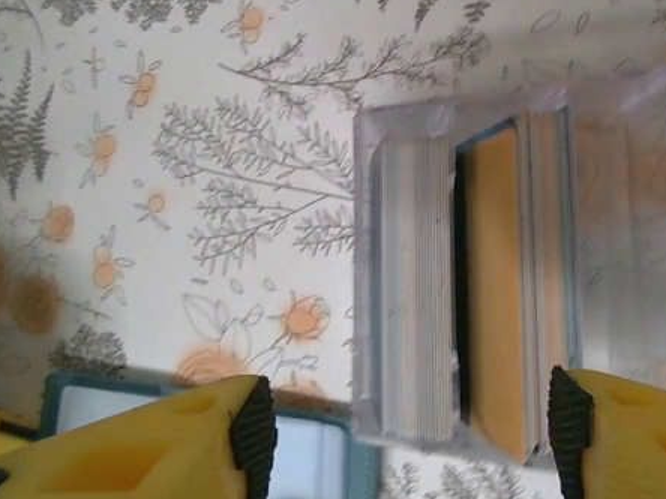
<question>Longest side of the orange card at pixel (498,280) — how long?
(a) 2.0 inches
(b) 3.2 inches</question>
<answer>b</answer>
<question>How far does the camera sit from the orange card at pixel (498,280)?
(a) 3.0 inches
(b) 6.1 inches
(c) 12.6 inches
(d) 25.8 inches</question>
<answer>b</answer>
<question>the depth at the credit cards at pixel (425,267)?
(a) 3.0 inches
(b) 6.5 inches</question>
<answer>b</answer>
